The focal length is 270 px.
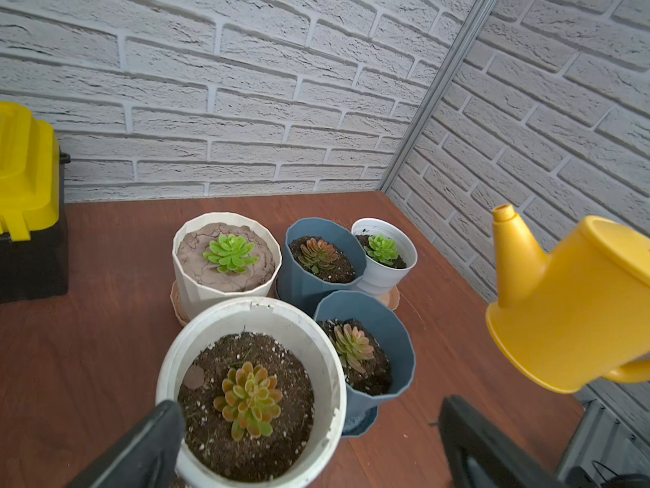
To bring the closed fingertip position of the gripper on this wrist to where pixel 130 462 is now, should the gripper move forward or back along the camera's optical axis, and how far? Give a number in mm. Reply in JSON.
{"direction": "back", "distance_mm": 28}

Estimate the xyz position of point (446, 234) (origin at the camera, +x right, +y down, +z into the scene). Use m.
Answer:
(0.351, -0.024, 0.811)

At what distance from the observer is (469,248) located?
76.8cm

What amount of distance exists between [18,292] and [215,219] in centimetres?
24.7

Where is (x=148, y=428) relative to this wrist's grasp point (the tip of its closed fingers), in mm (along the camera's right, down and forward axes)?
(-46, -4, -19)

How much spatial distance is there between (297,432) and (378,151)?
0.759m

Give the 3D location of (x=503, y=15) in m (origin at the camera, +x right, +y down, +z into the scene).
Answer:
(0.405, -0.488, 0.658)

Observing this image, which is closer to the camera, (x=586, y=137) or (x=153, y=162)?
(x=153, y=162)

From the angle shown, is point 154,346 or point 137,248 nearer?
point 154,346

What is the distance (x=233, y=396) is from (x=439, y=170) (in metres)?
0.769

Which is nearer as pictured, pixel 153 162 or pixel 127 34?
pixel 127 34

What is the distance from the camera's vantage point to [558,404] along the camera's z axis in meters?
0.565

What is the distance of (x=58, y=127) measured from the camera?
0.414m

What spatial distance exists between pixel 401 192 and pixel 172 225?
26.75 inches

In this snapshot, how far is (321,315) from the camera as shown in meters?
0.384

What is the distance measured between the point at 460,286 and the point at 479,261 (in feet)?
0.312

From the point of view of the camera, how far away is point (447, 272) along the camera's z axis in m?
0.736

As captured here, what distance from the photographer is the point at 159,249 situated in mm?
451

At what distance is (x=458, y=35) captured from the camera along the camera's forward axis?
72.8 centimetres

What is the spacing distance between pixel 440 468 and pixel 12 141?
640mm

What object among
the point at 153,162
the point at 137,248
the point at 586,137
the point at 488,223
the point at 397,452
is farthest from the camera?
the point at 488,223

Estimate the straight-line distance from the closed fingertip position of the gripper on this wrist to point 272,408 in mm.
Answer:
200

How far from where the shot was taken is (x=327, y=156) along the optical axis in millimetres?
763

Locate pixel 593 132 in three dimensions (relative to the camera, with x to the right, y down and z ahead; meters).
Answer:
(0.522, -0.202, 0.563)

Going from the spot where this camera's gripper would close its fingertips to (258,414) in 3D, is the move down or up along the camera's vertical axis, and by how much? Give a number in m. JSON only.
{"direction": "down", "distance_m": 0.093}

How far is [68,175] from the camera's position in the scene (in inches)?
18.07

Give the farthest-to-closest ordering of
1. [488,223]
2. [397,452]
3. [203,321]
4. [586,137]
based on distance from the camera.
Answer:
[488,223]
[586,137]
[397,452]
[203,321]
